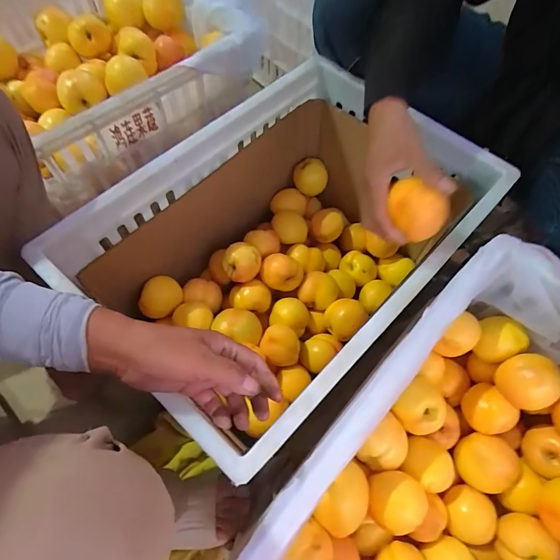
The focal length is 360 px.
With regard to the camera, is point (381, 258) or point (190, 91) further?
point (381, 258)

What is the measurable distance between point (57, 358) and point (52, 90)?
1.785 feet

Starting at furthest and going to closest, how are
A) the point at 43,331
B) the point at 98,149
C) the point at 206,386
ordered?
the point at 98,149 > the point at 206,386 > the point at 43,331

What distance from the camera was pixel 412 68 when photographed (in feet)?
1.589

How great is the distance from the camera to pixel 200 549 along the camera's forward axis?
511 mm

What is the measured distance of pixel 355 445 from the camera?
30.9 cm

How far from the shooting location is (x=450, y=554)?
0.393m

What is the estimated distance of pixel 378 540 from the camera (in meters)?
0.394

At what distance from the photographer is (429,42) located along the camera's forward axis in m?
0.451

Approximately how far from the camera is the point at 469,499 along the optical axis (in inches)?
16.90

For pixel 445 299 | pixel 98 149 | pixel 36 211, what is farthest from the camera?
pixel 98 149

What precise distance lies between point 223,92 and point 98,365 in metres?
0.563

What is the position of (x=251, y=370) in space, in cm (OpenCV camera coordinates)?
(-2.6, 8.3, 32.5)

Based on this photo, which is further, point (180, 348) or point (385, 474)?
point (385, 474)

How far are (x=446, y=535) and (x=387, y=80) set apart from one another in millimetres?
573

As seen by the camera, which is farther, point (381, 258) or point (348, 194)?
point (348, 194)

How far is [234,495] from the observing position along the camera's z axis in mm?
520

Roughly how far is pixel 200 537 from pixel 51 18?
90.3 centimetres

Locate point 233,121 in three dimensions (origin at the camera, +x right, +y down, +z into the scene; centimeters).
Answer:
(-6.3, -21.3, 51.1)

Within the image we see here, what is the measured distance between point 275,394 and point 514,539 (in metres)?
0.346

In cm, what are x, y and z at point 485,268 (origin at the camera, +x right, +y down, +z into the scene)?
(21.4, -1.1, 38.1)

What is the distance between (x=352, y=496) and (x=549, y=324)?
29.3cm

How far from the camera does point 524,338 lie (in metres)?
0.435
